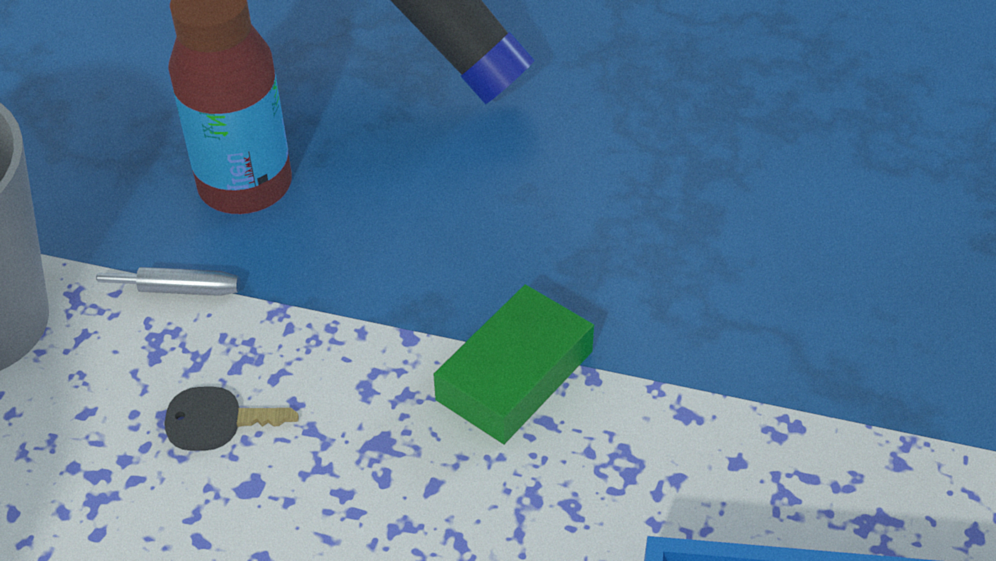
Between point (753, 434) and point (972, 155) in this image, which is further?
point (972, 155)

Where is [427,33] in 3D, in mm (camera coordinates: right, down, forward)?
(-31, -110, 639)

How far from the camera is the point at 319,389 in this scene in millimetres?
560

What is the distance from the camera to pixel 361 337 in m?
0.577

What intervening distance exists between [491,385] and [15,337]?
0.616 ft

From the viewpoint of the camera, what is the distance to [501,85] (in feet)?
2.090

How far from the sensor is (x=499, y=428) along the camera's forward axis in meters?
0.535

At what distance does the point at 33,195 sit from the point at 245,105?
0.394ft

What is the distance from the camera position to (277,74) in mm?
684

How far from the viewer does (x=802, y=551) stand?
1.546 ft

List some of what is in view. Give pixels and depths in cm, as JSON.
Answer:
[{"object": "bottle", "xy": [228, 106], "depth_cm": 57.7}, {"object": "key", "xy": [215, 418], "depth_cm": 54.7}]

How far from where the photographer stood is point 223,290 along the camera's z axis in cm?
58.6

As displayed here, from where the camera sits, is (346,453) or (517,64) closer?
(346,453)

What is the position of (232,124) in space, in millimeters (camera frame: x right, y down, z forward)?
(-108, -63, 584)

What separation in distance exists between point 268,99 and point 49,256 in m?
0.117

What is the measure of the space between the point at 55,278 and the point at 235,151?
0.092m

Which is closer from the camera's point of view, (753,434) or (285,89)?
(753,434)

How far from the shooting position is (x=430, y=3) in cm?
62.9
